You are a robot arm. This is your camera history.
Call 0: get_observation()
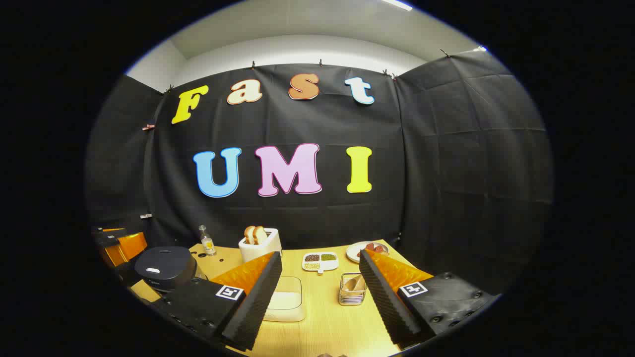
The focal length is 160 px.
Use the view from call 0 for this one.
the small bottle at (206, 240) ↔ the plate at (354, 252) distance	74.6 cm
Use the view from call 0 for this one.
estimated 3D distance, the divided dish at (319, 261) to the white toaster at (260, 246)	27.7 cm
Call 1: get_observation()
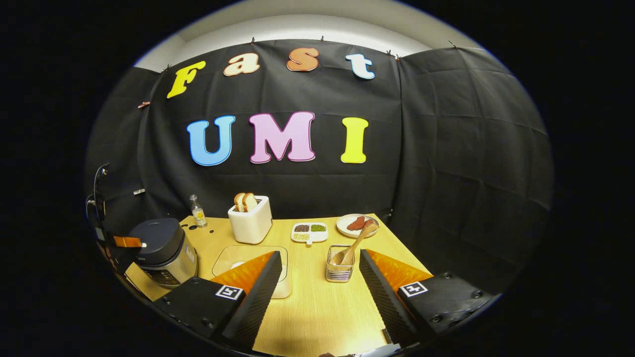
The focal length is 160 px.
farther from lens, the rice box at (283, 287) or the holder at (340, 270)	the holder
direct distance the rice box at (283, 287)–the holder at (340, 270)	15.7 cm
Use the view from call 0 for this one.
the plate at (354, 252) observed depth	68.8 cm
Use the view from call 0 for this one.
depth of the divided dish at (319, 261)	62.8 cm
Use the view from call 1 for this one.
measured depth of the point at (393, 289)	6.5 cm
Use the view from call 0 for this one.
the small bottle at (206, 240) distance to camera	60.4 cm
